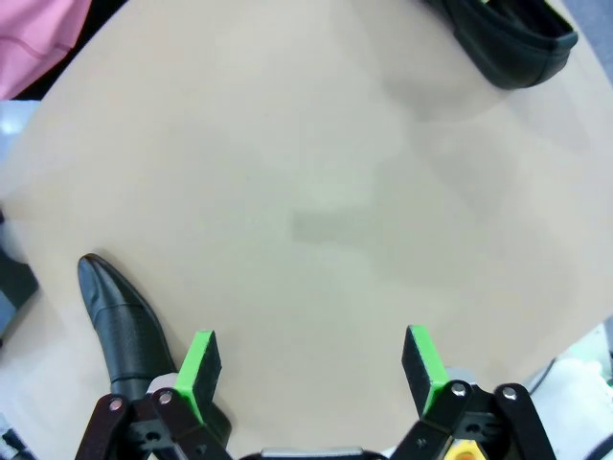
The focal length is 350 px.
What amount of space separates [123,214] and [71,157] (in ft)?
0.34

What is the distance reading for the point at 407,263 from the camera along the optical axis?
0.31m

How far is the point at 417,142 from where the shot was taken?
0.933ft

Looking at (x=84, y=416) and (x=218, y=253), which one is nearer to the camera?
(x=218, y=253)

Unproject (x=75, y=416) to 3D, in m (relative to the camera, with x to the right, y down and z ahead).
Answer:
(-0.387, 0.299, 0.433)

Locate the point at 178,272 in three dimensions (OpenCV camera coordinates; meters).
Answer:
(-0.133, 0.036, 0.342)

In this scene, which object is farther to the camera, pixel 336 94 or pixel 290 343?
pixel 290 343

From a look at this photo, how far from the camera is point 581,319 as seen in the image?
0.29 metres

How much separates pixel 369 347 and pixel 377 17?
1.027 ft

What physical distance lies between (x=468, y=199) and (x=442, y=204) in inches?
0.99

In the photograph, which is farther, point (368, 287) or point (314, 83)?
point (368, 287)

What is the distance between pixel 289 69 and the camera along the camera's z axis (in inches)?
11.30

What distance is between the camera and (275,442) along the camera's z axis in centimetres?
37.2

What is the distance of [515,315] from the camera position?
0.30 meters

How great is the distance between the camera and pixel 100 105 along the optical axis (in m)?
0.32

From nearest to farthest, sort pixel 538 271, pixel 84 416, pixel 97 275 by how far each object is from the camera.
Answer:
pixel 538 271 → pixel 97 275 → pixel 84 416

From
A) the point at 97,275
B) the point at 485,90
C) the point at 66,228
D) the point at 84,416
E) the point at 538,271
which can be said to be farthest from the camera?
the point at 84,416

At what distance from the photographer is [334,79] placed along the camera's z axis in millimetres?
283

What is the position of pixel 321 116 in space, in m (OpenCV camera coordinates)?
(0.013, -0.106, 0.292)

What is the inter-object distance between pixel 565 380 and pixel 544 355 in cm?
18.1

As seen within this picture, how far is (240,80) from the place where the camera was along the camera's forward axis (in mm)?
295

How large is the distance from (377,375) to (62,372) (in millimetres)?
461

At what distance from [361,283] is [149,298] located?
22.9cm
